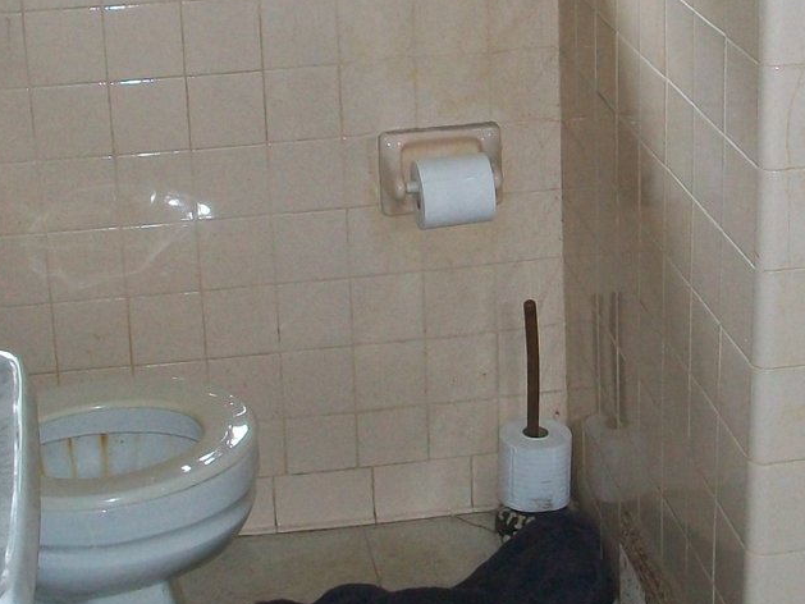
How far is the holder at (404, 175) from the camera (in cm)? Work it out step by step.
Edges: (377, 168), (502, 168)
Real span ≈ 18.2 cm
Span in the image = 502 − 377 = 125 px
Focal length ≈ 1900 px
Distance from the camera = focal length × real span ÷ span in the image = 1900 × 18.2 ÷ 125 = 276.6 cm
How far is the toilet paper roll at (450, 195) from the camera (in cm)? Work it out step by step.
Edges: (414, 190), (496, 190)
Real span ≈ 11.8 cm
Span in the image = 496 − 414 = 82 px
Distance from the camera = focal length × real span ÷ span in the image = 1900 × 11.8 ÷ 82 = 273.4 cm
